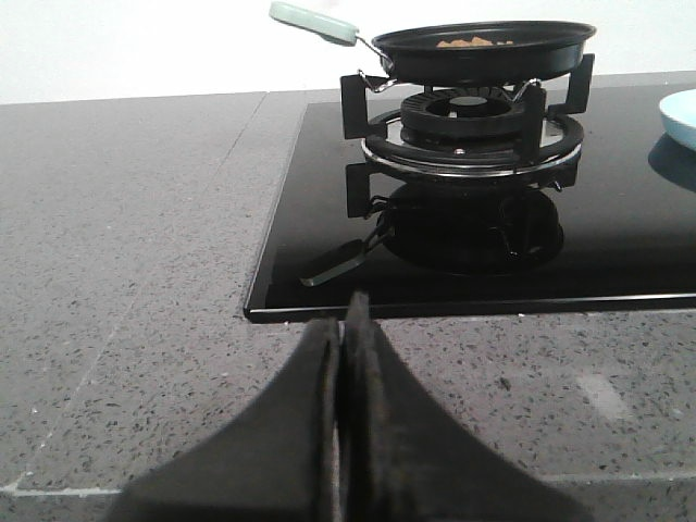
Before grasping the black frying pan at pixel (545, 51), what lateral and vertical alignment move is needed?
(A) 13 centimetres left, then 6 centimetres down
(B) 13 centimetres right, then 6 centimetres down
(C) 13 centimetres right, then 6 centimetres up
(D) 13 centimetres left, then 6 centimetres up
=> (C)
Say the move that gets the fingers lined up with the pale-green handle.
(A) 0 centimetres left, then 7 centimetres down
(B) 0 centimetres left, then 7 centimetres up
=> (B)
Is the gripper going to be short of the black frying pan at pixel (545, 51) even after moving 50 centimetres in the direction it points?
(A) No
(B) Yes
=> (A)
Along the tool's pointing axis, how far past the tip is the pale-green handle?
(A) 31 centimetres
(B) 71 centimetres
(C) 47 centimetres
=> (A)
